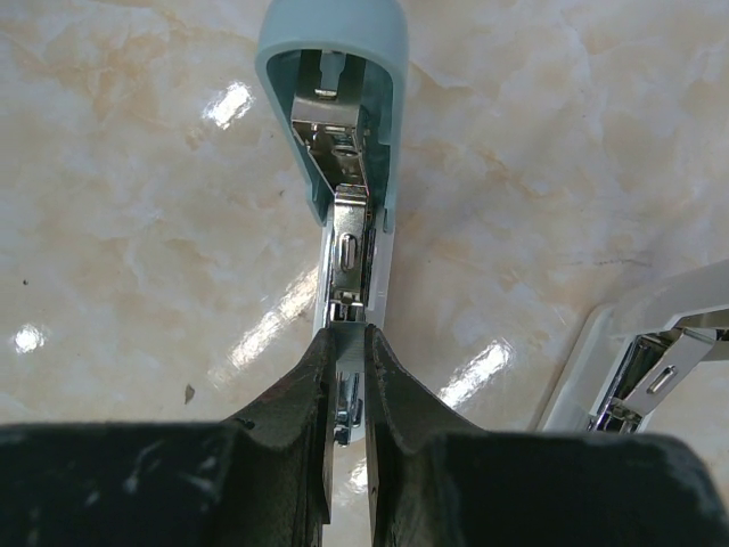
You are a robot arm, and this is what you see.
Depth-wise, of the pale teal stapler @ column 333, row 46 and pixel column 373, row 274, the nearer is the pale teal stapler @ column 333, row 46.
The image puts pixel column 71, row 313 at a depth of 0.206 m.
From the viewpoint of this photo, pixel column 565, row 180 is 0.185 m away.
